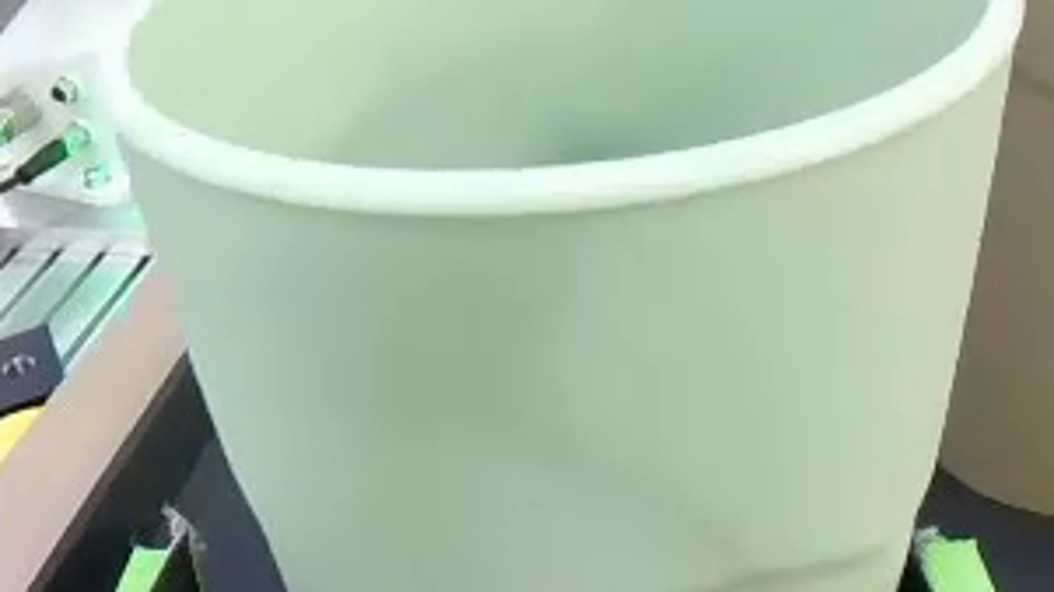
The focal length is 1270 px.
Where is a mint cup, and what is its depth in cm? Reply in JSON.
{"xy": [548, 232], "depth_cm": 8.2}
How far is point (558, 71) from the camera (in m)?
0.155
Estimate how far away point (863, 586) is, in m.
0.118
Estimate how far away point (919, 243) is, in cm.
9.5
